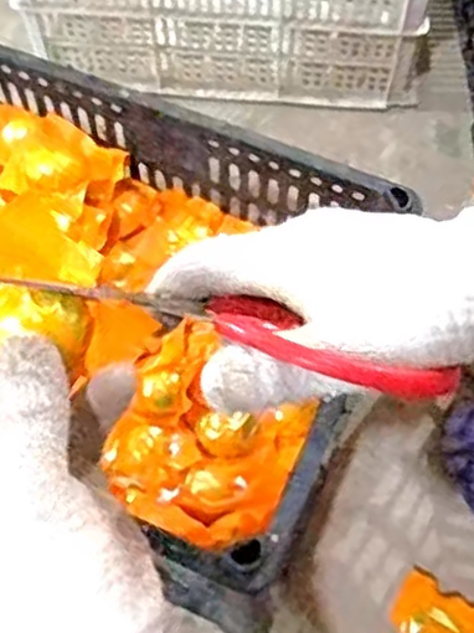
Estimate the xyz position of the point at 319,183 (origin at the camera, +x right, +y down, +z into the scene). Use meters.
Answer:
(0.066, -0.107, 0.653)

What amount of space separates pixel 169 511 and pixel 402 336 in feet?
1.349

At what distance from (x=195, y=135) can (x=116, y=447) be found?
0.871ft

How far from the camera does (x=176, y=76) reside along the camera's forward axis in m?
0.954

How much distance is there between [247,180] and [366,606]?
0.363m

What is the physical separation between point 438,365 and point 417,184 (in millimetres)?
641

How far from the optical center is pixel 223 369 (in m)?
0.308

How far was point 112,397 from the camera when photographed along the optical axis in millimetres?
335

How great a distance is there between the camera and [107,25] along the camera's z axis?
2.915 feet

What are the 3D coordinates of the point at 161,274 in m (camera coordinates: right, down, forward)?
(-0.031, -0.018, 0.350)

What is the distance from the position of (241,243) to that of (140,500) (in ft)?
1.297

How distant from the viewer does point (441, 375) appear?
0.315 metres

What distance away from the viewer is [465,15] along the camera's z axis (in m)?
0.983

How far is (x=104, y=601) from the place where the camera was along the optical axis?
0.289 metres

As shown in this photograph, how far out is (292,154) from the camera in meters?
0.646

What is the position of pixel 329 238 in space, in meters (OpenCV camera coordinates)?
(0.039, -0.033, 0.348)

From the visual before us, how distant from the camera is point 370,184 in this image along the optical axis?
2.073 ft
